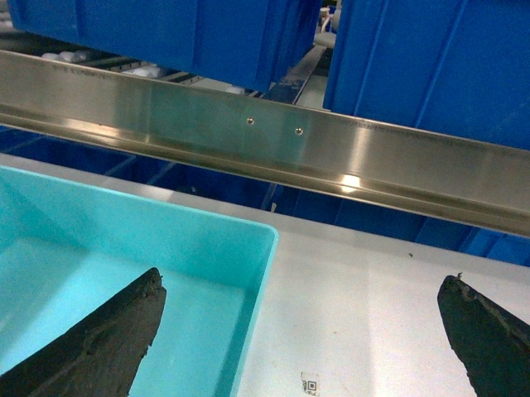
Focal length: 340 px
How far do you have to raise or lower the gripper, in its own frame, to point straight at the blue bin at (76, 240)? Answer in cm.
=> down 16.3
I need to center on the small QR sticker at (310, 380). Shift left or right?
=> right
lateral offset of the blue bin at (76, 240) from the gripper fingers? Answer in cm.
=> left 24.2
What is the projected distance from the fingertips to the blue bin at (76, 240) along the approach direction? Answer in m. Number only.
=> 0.239
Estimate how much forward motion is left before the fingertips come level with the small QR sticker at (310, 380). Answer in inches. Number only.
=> 4.5
